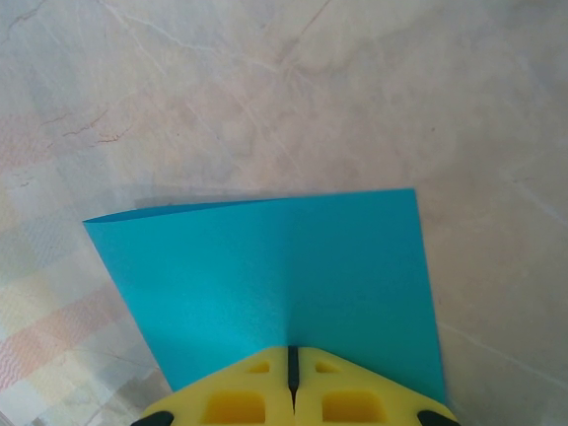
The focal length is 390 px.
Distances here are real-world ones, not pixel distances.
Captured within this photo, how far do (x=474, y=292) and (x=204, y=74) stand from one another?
0.06 m

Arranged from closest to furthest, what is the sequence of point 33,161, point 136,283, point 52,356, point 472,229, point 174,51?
point 472,229
point 174,51
point 136,283
point 33,161
point 52,356

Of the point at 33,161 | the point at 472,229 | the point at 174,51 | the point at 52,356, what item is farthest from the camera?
the point at 52,356

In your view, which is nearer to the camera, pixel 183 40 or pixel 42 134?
pixel 183 40

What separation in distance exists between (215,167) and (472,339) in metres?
0.06

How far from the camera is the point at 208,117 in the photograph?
0.263 feet

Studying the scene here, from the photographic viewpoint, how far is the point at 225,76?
7.3cm

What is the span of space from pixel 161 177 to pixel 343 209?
51mm

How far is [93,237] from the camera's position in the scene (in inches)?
4.69

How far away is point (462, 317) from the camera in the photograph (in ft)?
0.21

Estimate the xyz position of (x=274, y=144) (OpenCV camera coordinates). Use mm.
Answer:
(-2, -13, 73)

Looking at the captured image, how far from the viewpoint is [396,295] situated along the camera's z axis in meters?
0.07

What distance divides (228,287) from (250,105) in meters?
0.04

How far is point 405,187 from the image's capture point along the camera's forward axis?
2.39 inches

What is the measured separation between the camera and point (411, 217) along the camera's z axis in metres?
0.06

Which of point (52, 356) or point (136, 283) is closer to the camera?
point (136, 283)

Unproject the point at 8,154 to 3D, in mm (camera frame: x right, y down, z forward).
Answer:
(-106, -23, 150)

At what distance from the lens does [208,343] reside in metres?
0.11

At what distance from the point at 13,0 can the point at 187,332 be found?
10.3 centimetres

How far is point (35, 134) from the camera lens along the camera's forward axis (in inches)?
5.10

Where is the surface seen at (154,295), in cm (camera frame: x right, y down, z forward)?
(-3.9, 2.5, 11.5)

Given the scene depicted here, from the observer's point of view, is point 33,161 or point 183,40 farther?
point 33,161
